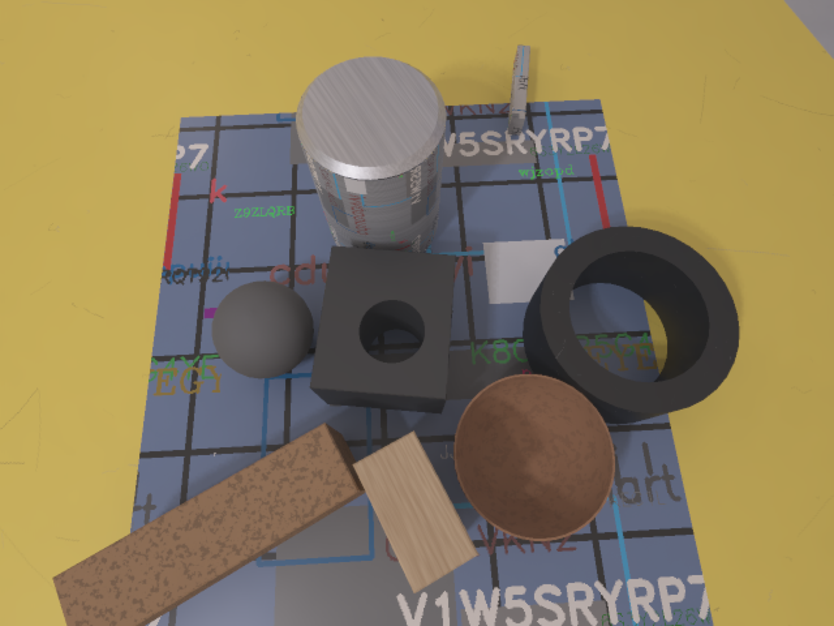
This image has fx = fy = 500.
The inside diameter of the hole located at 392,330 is 3.5 cm.
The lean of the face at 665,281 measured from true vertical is 0 deg.
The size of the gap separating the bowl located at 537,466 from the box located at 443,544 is 0.9 cm.
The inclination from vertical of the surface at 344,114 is 90 deg.
